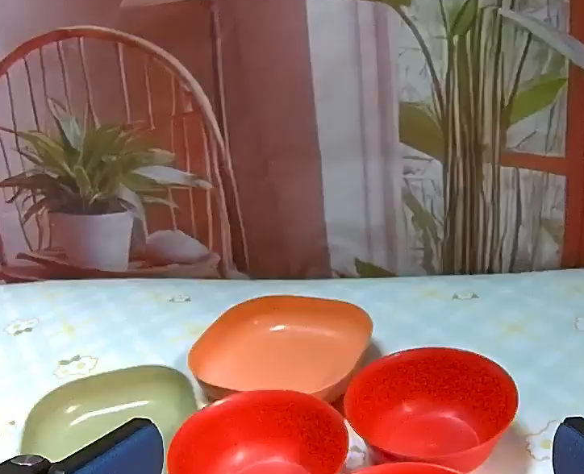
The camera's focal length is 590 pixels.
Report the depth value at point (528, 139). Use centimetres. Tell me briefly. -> Somewhere near 62.2 centimeters.
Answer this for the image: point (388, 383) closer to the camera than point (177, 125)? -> Yes.
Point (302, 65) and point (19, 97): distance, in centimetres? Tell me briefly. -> ~39.6 centimeters
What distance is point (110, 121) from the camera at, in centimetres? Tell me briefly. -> 73.6 centimeters.
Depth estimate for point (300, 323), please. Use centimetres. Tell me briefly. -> About 55.5 centimeters.
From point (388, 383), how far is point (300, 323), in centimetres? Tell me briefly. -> 14.8 centimeters or so.
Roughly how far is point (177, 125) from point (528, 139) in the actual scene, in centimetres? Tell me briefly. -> The distance is about 41.0 centimeters.
